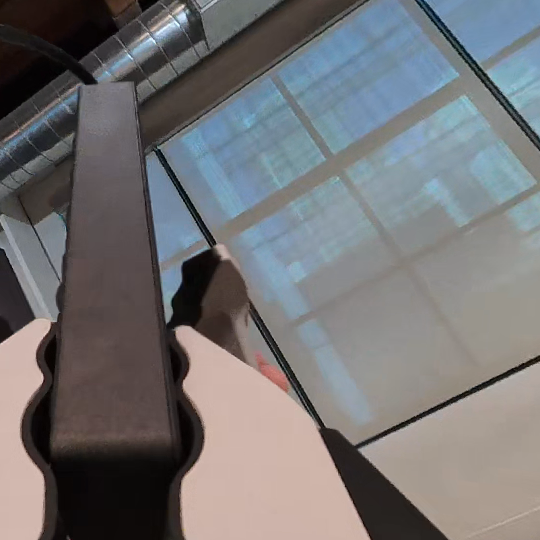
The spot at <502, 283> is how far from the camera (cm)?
around 301.1 cm
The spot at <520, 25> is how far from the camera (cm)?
around 335.9 cm
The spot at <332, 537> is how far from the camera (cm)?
around 7.4 cm
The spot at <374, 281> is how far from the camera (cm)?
around 306.4 cm
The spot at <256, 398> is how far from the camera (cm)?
around 10.1 cm
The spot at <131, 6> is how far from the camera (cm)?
around 284.9 cm
